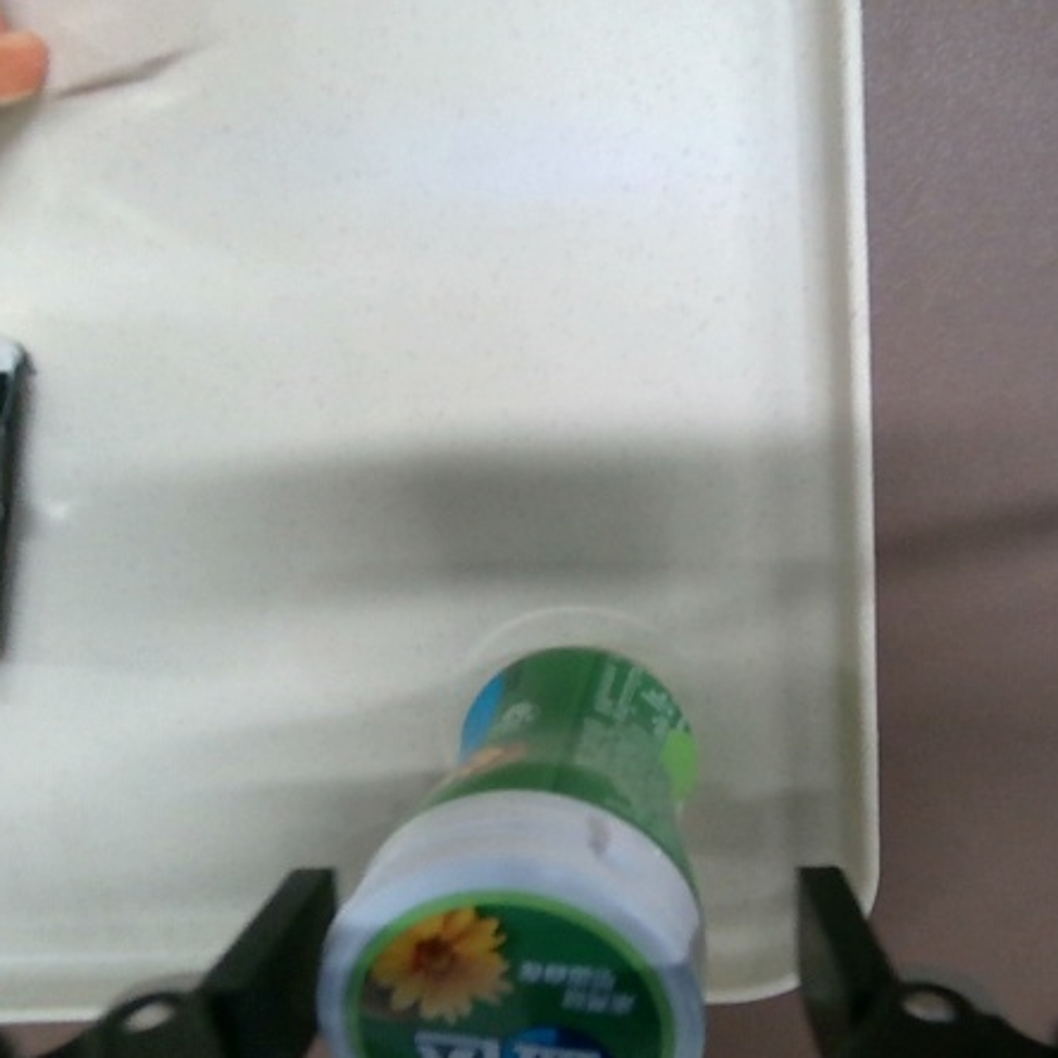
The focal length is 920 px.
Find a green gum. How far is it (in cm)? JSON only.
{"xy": [551, 880], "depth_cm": 11.8}
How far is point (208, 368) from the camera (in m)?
0.186
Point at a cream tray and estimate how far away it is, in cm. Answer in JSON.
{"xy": [456, 287], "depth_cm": 17.8}
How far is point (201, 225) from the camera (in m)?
0.178
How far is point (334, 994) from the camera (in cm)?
12.4
